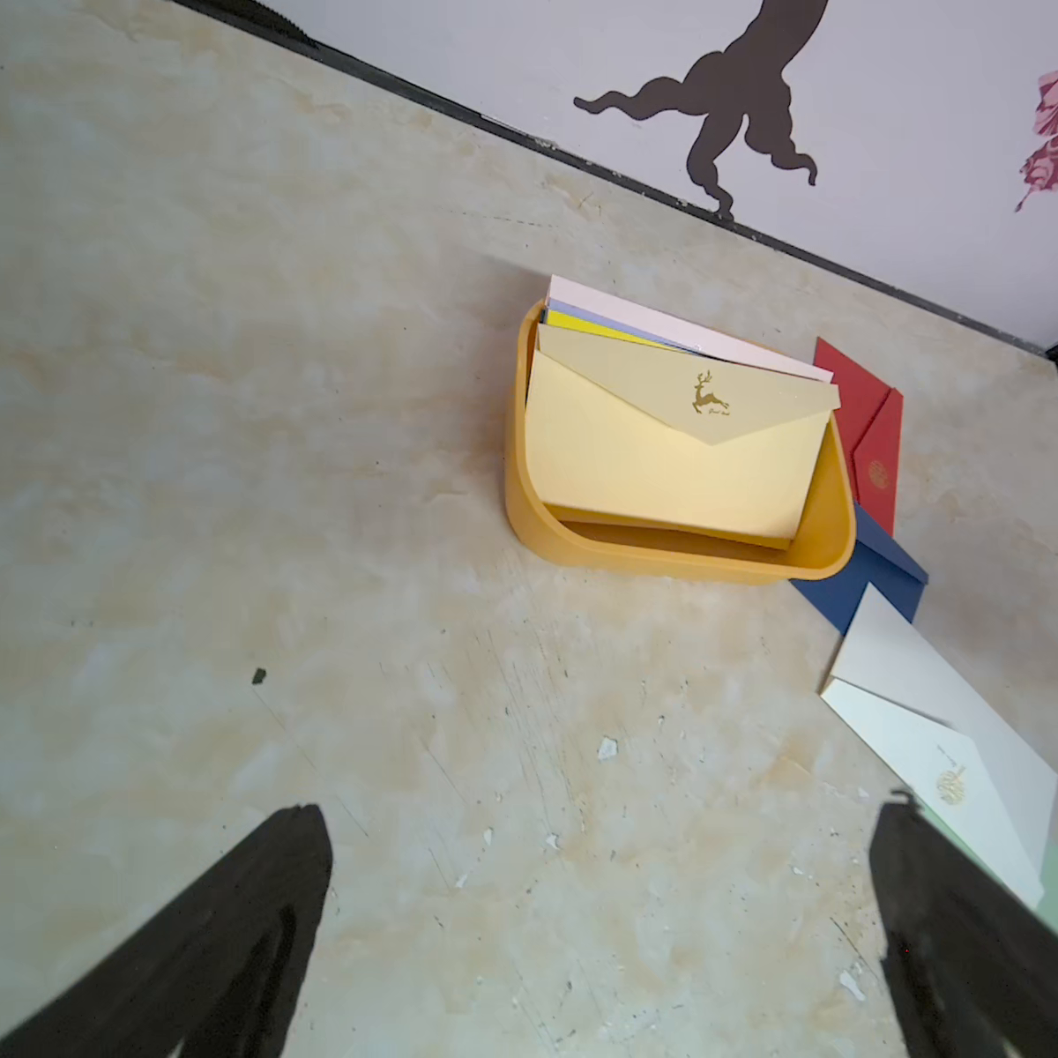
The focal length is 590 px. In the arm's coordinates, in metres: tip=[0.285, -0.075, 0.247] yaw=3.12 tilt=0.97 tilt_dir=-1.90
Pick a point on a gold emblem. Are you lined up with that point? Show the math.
Gold emblem: pixel (705, 398)
Where the gripper would land if lowered vertically: (392, 817)
Gap right in the image ≈ 0.148 m
Gap up in the image ≈ 0.219 m
Image right, in the arm's axes = (cos(yaw), sin(yaw)) = (cos(3.12), sin(3.12)) = (-1.000, 0.022)
Image up, in the arm's axes = (-sin(yaw), cos(yaw)) = (-0.022, -1.000)
Move = gap right · image right + gap up · image up = 0.148 · (-1.000, 0.022) + 0.219 · (-0.022, -1.000) = (-0.153, -0.216) m
Goal = tip + move = (0.285, -0.075) + (-0.153, -0.216) = (0.132, -0.291) m
Distance to move = √((-0.153)² + (-0.216)²) = 0.265 m
Lined up (within 0.02 m)? 0.265 ≥ 0.02, so no
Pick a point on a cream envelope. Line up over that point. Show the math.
Cream envelope: pixel (664, 435)
Where the gripper would land if lowered vertically: (392, 817)
Gap right in the image ≈ 0.129 m
Gap up in the image ≈ 0.200 m
Image right, in the arm's axes = (cos(yaw), sin(yaw)) = (cos(3.12), sin(3.12)) = (-1.000, 0.022)
Image up, in the arm's axes = (-sin(yaw), cos(yaw)) = (-0.022, -1.000)
Move = gap right · image right + gap up · image up = 0.129 · (-1.000, 0.022) + 0.200 · (-0.022, -1.000) = (-0.133, -0.197) m
Goal = tip + move = (0.285, -0.075) + (-0.133, -0.197) = (0.152, -0.272) m
Distance to move = √((-0.133)² + (-0.197)²) = 0.238 m
Lined up before moving (within 0.02 m)? 0.238 ≥ 0.02, so no
